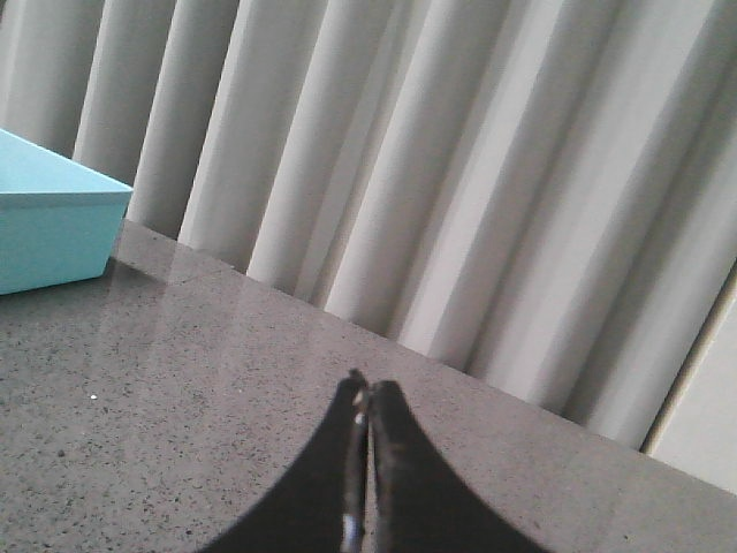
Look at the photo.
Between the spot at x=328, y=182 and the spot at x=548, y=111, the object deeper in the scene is the spot at x=328, y=182.
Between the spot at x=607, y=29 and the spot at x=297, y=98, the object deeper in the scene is the spot at x=297, y=98.
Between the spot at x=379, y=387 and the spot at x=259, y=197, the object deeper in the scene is the spot at x=259, y=197.
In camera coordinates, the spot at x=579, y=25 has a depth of 613 mm.
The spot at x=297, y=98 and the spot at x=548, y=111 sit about 325 mm from each other.
